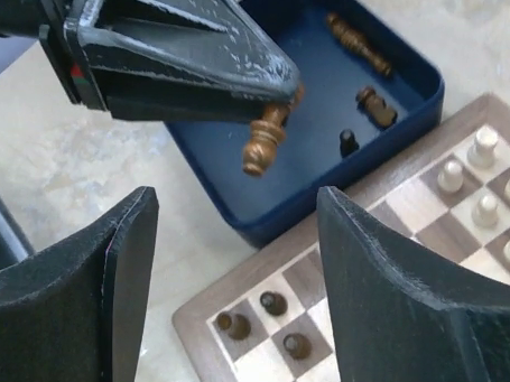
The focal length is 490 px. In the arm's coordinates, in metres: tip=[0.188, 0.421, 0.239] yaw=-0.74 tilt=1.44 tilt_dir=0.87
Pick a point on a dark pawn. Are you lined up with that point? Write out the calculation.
Dark pawn: at (272, 301)
Spot straight below the gripper: (332, 329)
Error right in the image ≈ -0.032 m
Error up in the image ≈ 0.013 m
Image right, in the arm's axes = (cos(yaw), sin(yaw)) = (cos(-0.74), sin(-0.74)) = (0.738, -0.674)
Image up, in the arm's axes = (-sin(yaw), cos(yaw)) = (0.674, 0.738)
Move = error right * image right + error up * image up = -0.032 * (0.738, -0.674) + 0.013 * (0.674, 0.738) = (-0.015, 0.031) m
New position = tip + move = (0.188, 0.421) + (-0.015, 0.031) = (0.173, 0.452) m
Distance to move = sqrt((-0.015)^2 + 0.031^2) = 0.034 m
Lined up (within 0.02 m)? 0.034 >= 0.02, so no
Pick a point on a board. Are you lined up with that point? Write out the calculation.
Board: at (253, 376)
Spot straight below the gripper: (332, 329)
Error right in the image ≈ -0.050 m
Error up in the image ≈ -0.031 m
Image right, in the arm's axes = (cos(yaw), sin(yaw)) = (cos(-0.74), sin(-0.74)) = (0.738, -0.674)
Image up, in the arm's axes = (-sin(yaw), cos(yaw)) = (0.674, 0.738)
Move = error right * image right + error up * image up = -0.050 * (0.738, -0.674) + (-0.031) * (0.674, 0.738) = (-0.058, 0.011) m
New position = tip + move = (0.188, 0.421) + (-0.058, 0.011) = (0.130, 0.432) m
Distance to move = sqrt((-0.058)^2 + 0.011^2) = 0.059 m
Lined up (within 0.02 m)? 0.059 >= 0.02, so no
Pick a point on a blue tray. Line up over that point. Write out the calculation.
Blue tray: at (210, 141)
Spot straight below the gripper: (332, 329)
Error right in the image ≈ -0.091 m
Error up in the image ≈ 0.162 m
Image right, in the arm's axes = (cos(yaw), sin(yaw)) = (cos(-0.74), sin(-0.74)) = (0.738, -0.674)
Image up, in the arm's axes = (-sin(yaw), cos(yaw)) = (0.674, 0.738)
Move = error right * image right + error up * image up = -0.091 * (0.738, -0.674) + 0.162 * (0.674, 0.738) = (0.042, 0.181) m
New position = tip + move = (0.188, 0.421) + (0.042, 0.181) = (0.230, 0.602) m
Distance to move = sqrt(0.042^2 + 0.181^2) = 0.186 m
Lined up to begin with (within 0.02 m)? 0.186 >= 0.02, so no
